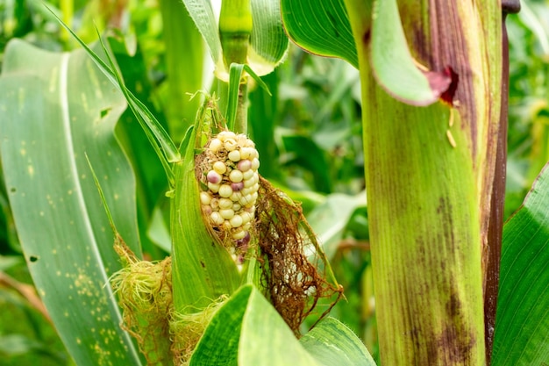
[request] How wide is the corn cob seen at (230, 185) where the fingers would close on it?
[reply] 4.3 cm
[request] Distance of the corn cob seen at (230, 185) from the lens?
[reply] 63.9 cm
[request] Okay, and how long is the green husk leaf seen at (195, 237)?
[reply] 15.8 cm
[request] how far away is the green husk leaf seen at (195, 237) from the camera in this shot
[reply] 65.3 cm
